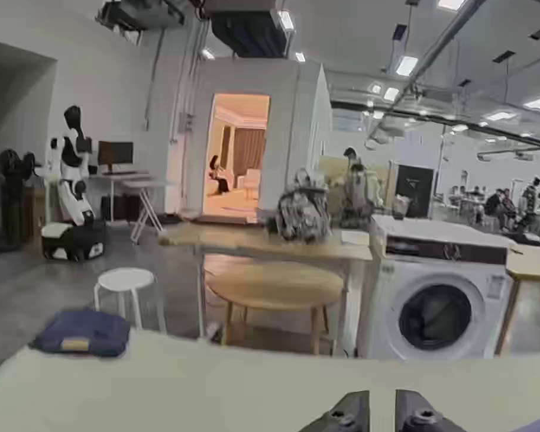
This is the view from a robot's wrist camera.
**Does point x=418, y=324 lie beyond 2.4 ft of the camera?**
Yes

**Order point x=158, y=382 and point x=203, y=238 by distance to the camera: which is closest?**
point x=158, y=382

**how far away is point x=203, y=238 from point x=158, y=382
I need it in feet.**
2.9

